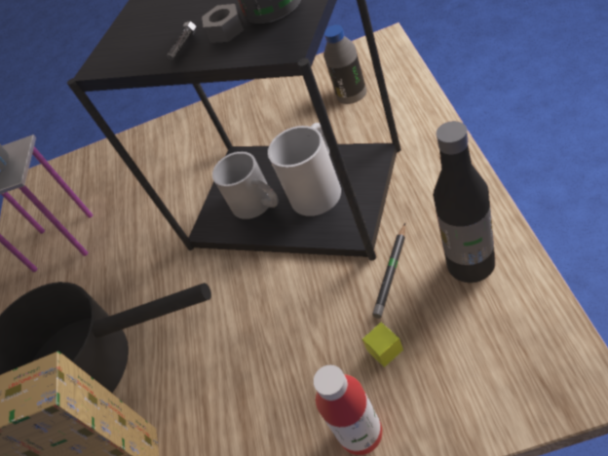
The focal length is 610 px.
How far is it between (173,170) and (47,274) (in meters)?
0.273

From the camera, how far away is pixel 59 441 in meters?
0.608

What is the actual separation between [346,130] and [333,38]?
14.6 centimetres

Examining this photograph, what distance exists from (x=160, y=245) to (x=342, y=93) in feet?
1.289

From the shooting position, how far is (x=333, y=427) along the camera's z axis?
611 millimetres

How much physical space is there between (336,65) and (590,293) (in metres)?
0.795

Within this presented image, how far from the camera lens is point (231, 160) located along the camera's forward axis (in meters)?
0.906

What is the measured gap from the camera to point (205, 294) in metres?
0.716

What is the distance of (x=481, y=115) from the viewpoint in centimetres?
177.3

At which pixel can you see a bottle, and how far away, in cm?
(463, 208), 65.1 cm

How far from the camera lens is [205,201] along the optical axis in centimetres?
96.7

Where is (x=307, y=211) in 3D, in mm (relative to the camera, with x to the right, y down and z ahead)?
(5, -23, 875)

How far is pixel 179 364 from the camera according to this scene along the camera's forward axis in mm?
807

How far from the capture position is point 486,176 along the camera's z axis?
85.4 cm

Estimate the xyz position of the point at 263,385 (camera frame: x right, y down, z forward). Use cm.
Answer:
(-5.0, 19.5, 75.3)

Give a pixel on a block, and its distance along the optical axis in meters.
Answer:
[382,344], 0.706 meters

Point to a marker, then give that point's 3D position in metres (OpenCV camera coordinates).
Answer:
(389, 274), at (0.110, 0.060, 0.786)

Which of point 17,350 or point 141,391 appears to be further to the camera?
point 17,350
